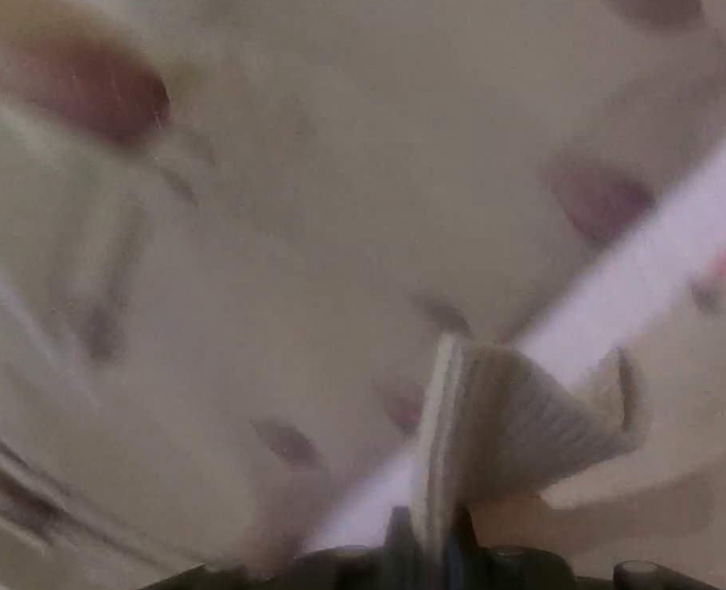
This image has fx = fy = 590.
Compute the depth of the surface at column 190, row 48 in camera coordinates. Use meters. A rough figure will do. I'd say 0.35m.
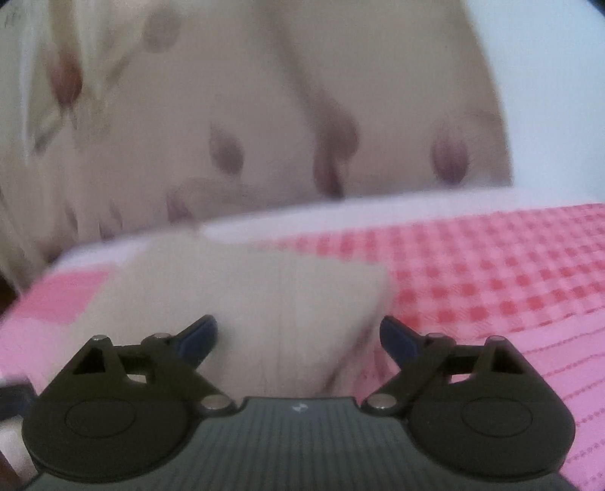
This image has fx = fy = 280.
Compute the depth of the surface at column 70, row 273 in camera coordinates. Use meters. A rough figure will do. I'd say 0.46m.
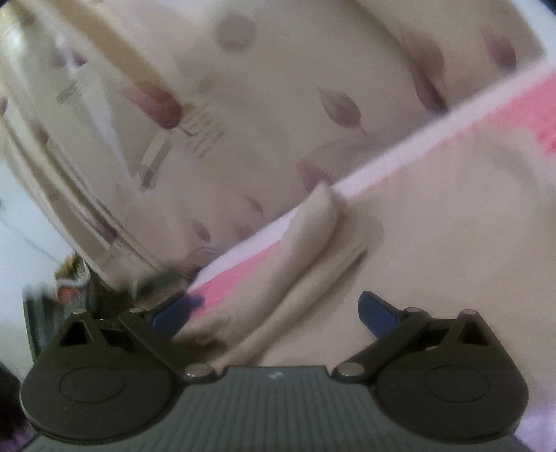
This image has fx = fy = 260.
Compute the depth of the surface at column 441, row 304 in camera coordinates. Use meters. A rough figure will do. I'd say 0.14m.
